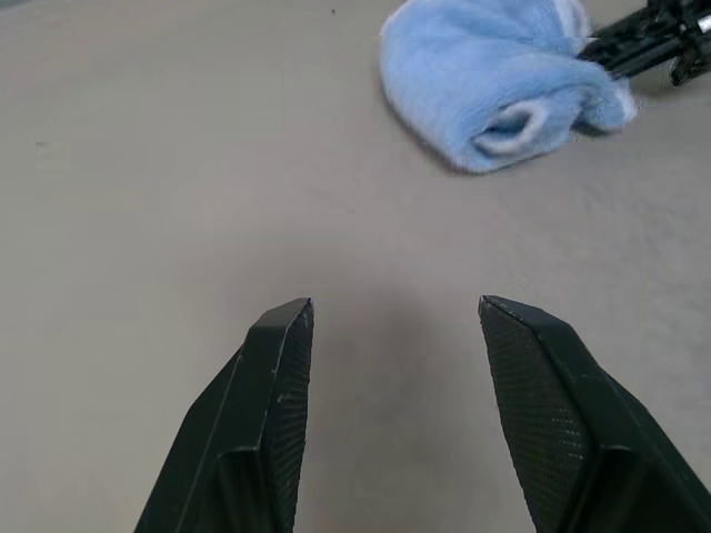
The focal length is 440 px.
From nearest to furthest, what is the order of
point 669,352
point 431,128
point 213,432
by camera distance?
point 213,432 < point 669,352 < point 431,128

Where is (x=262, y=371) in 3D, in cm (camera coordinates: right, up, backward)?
(-1.5, -1.6, -6.9)

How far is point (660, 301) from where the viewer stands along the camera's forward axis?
18.0 cm

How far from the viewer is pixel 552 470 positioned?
68mm

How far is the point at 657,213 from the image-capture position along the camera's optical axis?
21.1 cm

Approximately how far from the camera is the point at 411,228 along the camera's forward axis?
209 mm

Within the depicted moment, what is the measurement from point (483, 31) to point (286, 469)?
0.26 metres

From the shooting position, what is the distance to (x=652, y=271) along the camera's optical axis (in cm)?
19.0

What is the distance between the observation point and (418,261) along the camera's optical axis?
19.4 cm

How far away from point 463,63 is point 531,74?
0.04 m

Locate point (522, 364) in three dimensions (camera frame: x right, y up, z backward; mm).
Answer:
(30, -18, -79)

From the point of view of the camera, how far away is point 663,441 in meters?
0.06

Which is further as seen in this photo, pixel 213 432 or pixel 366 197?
pixel 366 197

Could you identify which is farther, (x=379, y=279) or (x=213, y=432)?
(x=379, y=279)

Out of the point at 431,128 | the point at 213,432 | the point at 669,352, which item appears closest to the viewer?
the point at 213,432

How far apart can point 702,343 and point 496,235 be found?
9.0 centimetres

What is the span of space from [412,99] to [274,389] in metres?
0.21

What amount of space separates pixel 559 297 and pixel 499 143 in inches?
3.41

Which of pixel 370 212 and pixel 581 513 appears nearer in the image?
pixel 581 513

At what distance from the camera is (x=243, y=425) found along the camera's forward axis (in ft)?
0.20

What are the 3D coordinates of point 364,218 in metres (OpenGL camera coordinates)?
(0.005, 0.025, -0.215)

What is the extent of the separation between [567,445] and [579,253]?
0.15m

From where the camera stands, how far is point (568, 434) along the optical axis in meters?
0.06
